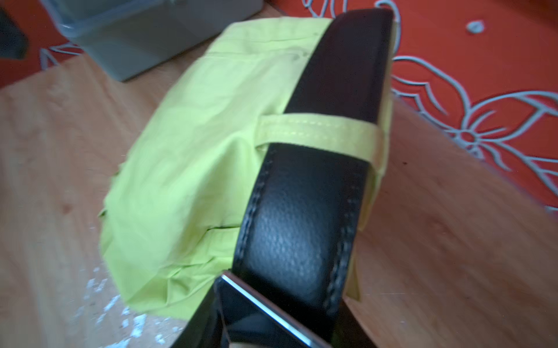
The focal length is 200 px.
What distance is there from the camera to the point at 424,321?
25.4 centimetres

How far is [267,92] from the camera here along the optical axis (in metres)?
0.132

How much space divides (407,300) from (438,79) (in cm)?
35.9

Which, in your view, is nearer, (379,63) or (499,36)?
(379,63)

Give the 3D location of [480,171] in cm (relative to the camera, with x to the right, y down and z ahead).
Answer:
(36.5, 0.2, 34.4)

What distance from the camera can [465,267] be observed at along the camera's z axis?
281 millimetres

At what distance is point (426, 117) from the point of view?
41.1cm

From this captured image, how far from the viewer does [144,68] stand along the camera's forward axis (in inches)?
17.13

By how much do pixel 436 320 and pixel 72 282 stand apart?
0.496m

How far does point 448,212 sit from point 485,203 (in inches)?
2.69

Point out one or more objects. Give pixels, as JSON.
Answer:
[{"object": "belt", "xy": [301, 217]}]

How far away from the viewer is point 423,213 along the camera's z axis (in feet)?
1.028

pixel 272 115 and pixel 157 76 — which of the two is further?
pixel 157 76

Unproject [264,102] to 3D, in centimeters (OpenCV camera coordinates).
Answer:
(-0.6, -4.1, 12.6)

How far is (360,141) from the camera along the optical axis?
0.077m

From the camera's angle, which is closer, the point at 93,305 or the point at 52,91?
the point at 93,305

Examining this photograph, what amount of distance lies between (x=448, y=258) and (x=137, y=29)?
643 millimetres

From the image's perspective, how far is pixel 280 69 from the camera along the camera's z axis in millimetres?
143
